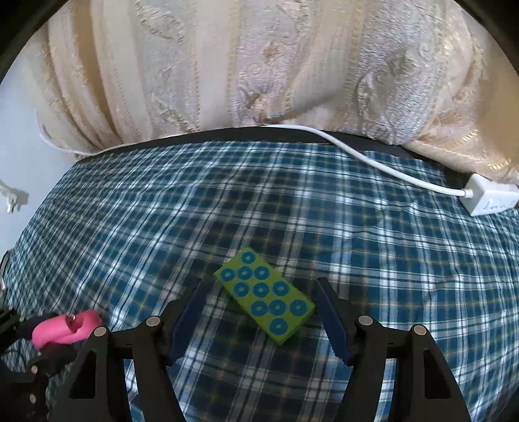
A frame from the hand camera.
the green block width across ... 3.1 cm.
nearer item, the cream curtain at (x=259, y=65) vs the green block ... The green block.
